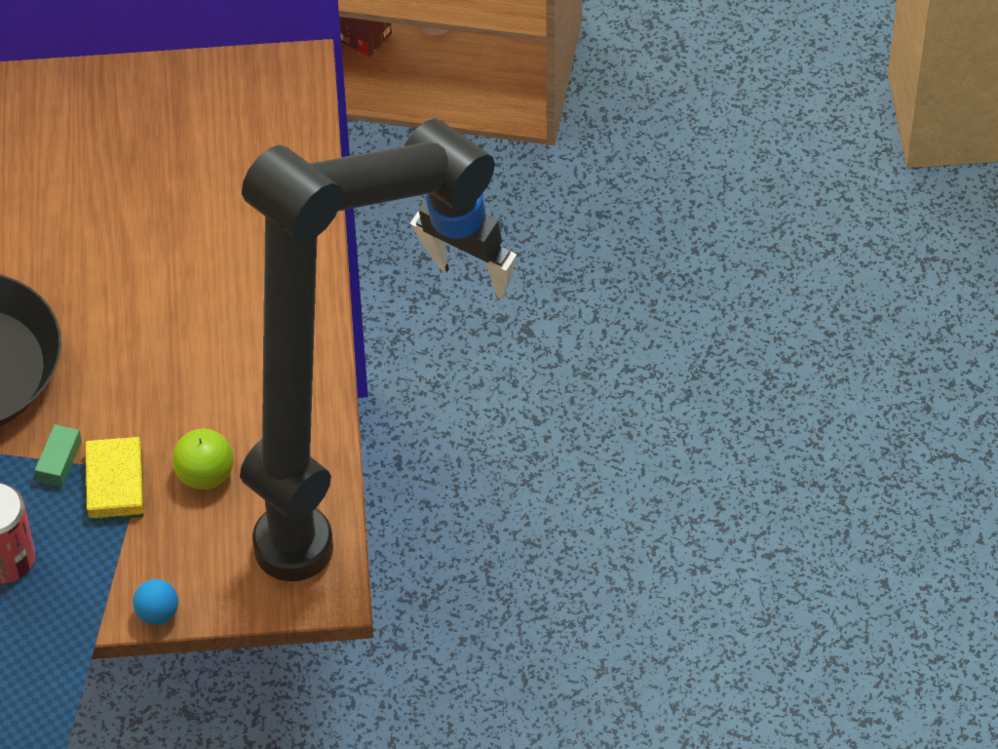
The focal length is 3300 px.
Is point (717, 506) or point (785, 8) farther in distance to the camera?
point (785, 8)

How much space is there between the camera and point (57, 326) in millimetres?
4019

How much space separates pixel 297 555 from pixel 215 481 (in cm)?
14.6

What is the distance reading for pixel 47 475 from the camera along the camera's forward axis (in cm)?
391.9

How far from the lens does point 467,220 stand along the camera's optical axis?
3.642m

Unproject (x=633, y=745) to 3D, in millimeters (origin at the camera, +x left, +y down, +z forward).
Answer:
(-190, 522, 4643)

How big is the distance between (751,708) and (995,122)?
3.567ft

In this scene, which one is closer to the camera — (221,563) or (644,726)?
(221,563)

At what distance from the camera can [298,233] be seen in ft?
11.091

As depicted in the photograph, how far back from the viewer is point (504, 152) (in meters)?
5.285

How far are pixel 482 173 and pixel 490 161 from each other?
1.5 cm

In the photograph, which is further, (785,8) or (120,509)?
(785,8)

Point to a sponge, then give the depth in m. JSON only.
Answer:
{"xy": [114, 479], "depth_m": 3.906}

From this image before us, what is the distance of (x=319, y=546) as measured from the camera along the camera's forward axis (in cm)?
383.8

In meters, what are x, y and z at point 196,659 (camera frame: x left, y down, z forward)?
(0.434, 0.409, 4.735)

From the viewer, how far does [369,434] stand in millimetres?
4964

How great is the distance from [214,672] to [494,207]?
940 millimetres

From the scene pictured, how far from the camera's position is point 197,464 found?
3880mm
